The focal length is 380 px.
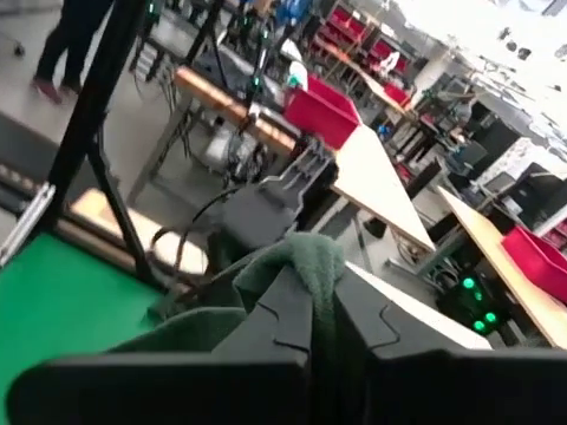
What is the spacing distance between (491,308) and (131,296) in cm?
349.0

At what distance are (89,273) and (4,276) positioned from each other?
0.14m

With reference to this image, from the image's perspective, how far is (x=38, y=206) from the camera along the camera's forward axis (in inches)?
26.46

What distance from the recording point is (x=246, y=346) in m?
0.06

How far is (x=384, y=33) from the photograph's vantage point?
5224mm

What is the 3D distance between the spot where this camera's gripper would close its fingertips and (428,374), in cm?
6.7

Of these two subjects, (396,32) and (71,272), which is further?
(396,32)

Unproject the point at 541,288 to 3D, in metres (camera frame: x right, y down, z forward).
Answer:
(1.980, 0.586, 3.011)

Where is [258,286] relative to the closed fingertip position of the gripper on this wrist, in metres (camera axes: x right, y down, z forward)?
(-0.013, 0.003, 0.004)

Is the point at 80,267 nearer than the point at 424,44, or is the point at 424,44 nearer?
the point at 80,267

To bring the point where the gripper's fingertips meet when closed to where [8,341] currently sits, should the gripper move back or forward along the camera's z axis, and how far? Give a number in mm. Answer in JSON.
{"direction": "forward", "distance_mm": 430}

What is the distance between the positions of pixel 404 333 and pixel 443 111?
17.838 ft

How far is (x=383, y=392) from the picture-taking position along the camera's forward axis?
0.06m

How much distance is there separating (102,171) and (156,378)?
72.9cm

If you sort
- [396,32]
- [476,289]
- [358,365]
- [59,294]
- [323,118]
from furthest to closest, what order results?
[396,32] → [476,289] → [323,118] → [59,294] → [358,365]

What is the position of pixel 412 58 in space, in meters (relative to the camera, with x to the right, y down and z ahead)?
(1.754, -2.097, 5.290)

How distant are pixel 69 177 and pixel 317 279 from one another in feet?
2.41

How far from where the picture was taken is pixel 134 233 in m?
0.73

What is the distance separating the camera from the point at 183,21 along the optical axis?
2495mm

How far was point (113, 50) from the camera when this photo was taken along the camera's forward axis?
59.3 cm

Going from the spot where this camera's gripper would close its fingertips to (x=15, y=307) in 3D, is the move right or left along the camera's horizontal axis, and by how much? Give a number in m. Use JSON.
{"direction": "left", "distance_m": 0.426}

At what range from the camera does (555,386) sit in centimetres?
3.6

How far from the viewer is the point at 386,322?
67 mm

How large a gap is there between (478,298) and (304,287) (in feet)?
12.85

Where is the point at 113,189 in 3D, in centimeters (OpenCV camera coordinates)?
(-31.4, -4.2, 69.6)

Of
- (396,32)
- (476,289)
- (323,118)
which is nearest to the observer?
(323,118)

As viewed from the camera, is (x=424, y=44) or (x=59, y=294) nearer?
(x=59, y=294)
